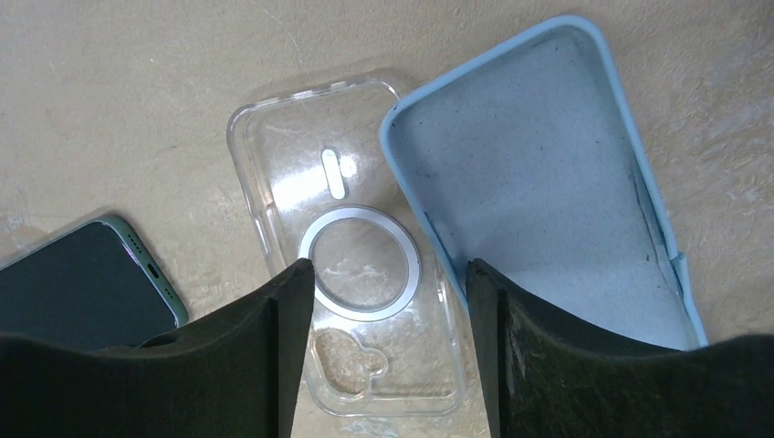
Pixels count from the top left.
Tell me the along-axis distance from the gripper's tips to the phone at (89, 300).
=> Roughly 1.9 cm.
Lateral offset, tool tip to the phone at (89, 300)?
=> Left by 16.2 cm.
